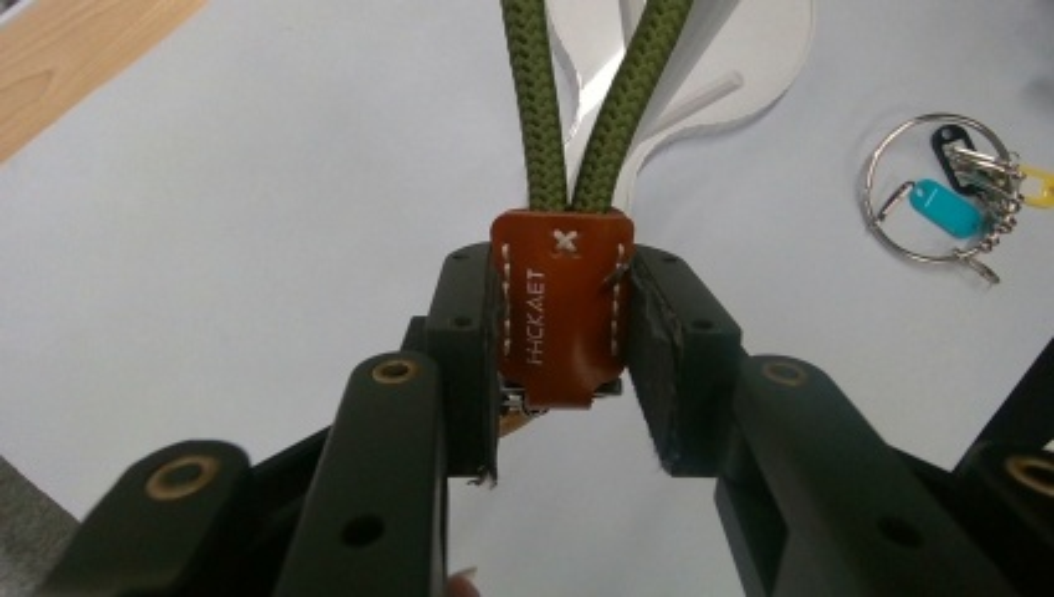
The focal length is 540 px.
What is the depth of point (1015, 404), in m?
0.329
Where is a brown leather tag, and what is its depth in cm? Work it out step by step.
Pixel: (560, 254)
Endpoints: (563, 212), (563, 406)
Size in pixels = 406 − 212 = 194 px
True size ≈ 3.8 cm
Distance from the camera = focal length × true size ÷ size in pixels = 540 × 3.8 ÷ 194 = 10.6 cm
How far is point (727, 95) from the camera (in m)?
0.318
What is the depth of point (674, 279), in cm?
9.4
